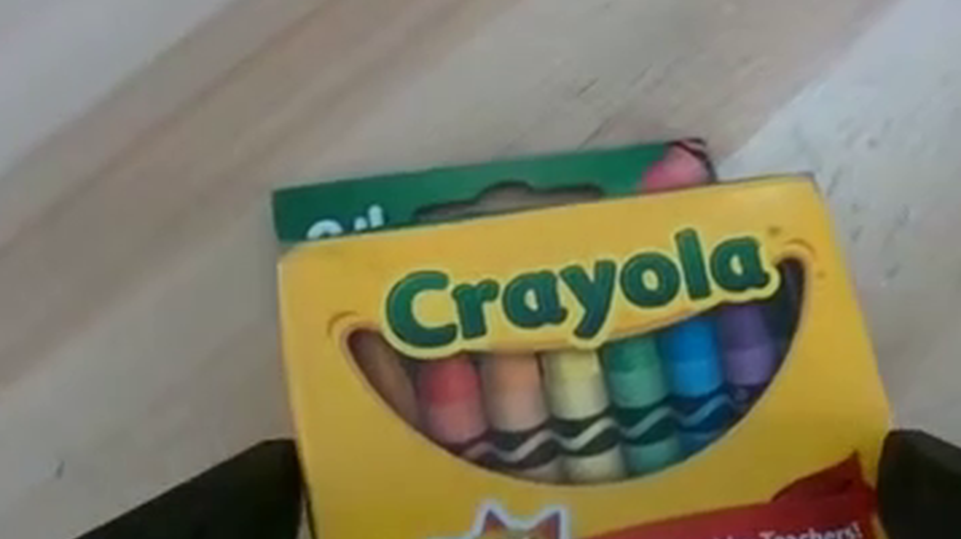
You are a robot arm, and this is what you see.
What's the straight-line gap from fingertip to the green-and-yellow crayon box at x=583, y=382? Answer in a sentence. The green-and-yellow crayon box at x=583, y=382 sits 1.5 centimetres from the gripper's fingertips.
